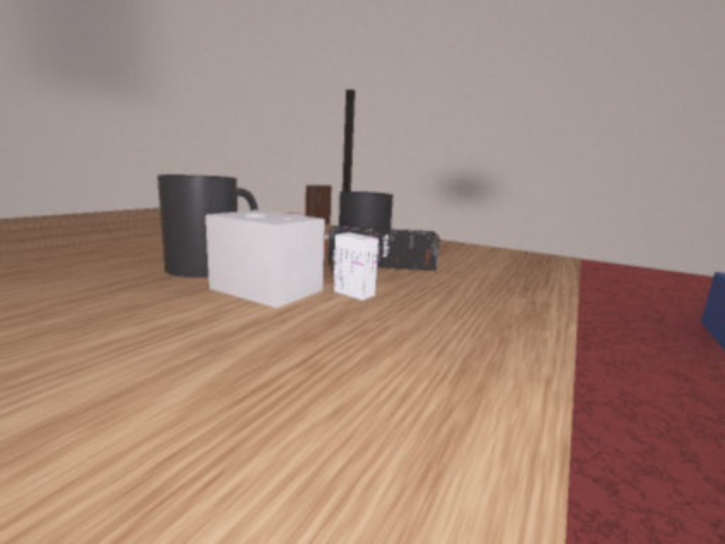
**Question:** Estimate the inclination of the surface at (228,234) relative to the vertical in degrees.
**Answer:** approximately 0 degrees

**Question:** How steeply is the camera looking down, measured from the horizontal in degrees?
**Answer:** approximately 15 degrees

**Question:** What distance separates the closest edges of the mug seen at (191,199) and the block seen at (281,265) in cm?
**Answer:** approximately 3 centimetres

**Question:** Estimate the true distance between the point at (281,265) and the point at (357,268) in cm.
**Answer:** approximately 7 centimetres

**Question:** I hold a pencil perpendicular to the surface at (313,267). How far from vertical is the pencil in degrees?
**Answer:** approximately 90 degrees

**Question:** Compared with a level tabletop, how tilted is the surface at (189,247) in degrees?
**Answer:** approximately 90 degrees

